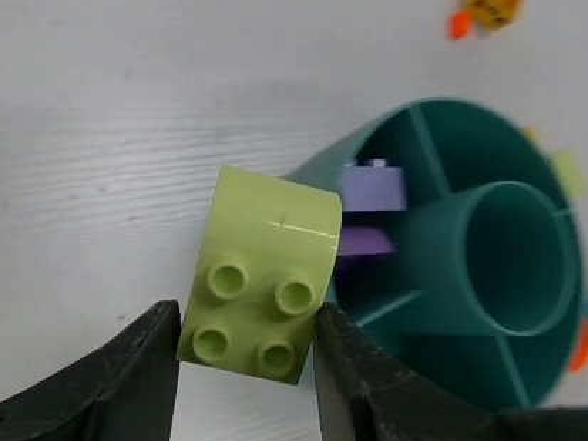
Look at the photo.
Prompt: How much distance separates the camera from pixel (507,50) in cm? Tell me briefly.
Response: 42.0 centimeters.

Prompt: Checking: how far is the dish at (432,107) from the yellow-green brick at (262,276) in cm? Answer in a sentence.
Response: My estimate is 15.3 centimeters.

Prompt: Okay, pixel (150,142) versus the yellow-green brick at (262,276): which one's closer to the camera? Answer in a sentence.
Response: The yellow-green brick at (262,276) is closest.

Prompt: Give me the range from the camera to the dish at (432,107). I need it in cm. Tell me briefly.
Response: Close to 25.6 centimeters.

